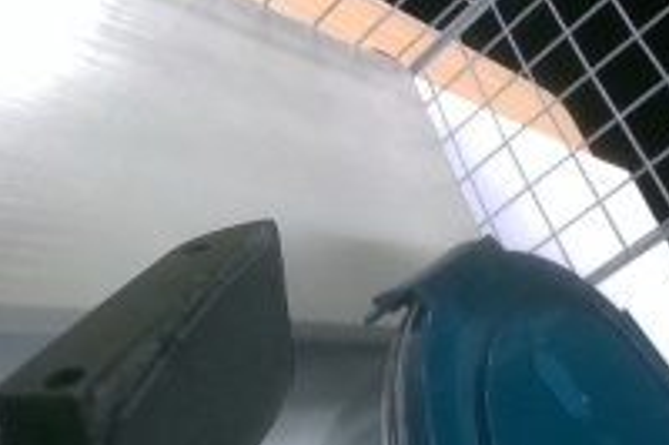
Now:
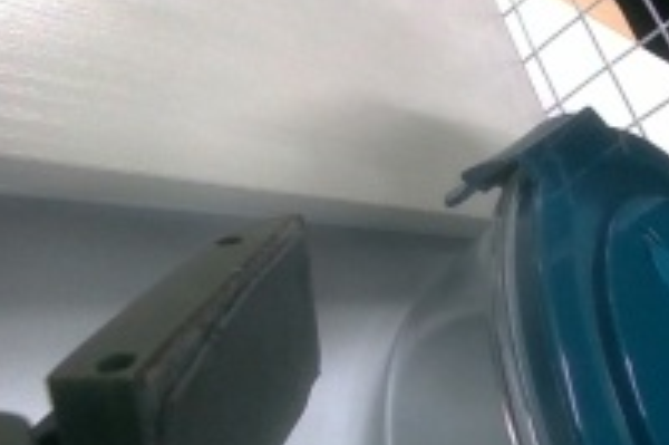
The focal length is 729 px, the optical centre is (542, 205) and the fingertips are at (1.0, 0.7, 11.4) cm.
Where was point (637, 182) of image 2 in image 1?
[527, 297]
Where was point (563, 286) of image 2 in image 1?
[443, 398]
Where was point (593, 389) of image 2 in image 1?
out of view
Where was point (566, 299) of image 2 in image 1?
[445, 409]
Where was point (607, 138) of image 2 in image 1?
[502, 262]
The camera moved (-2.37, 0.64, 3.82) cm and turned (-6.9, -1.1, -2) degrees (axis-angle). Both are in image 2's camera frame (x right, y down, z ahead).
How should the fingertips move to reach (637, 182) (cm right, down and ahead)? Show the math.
In image 1: (527, 297)
Lens distortion: small
Corrected for the turn = (527, 297) rotated by (6.9, 1.1, 2) degrees = (539, 208)
Parallax in x = 539 - 637 = -98 px
Pixels from centre = 539 - 542 = -3 px
Depth = (focal length * move right - pixels from centre * move ahead) / parallax = (729 * (-2.37) - (-3) * 3.82) / (-98) = (-1727.73 - (-11.46)) / (-98) = -1716.27 / (-98) = 17.5 cm
Right of the camera = (x - centre x) * depth / focal length = (637 - 542) * 17.5 / 729 = 2.3 cm
Down from the camera = (y - centre y) * depth / focal length = (182 - 205) * 17.5 / 729 = -0.6 cm
Offset = (right, down, depth) - fingertips = (2.3, -0.6, 17.5) - (1.0, 0.7, 11.4) = (1.3, -1.3, 6.1) cm
If I closed now, would that point be between the fingertips? no
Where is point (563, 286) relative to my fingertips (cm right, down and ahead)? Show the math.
In image 1: (443, 398)
Lens distortion: small
Corrected for the turn = (443, 398) rotated by (6.9, 1.1, 2) degrees = (454, 303)
Parallax in x = 454 - 563 = -109 px
Pixels from centre = 454 - 542 = -88 px
Depth = (focal length * move right - pixels from centre * move ahead) / parallax = (729 * (-2.37) - (-88) * 3.82) / (-109) = (-1727.73 - (-336.16)) / (-109) = -1391.57 / (-109) = 12.8 cm
Right of the camera = (x - centre x) * depth / focal length = (563 - 542) * 12.8 / 729 = 0.4 cm
Down from the camera = (y - centre y) * depth / focal length = (286 - 205) * 12.8 / 729 = 1.4 cm
Offset = (right, down, depth) - fingertips = (0.4, 1.4, 12.8) - (1.0, 0.7, 11.4) = (-0.6, 0.7, 1.4) cm
If I closed now, would that point be between the fingertips? maybe
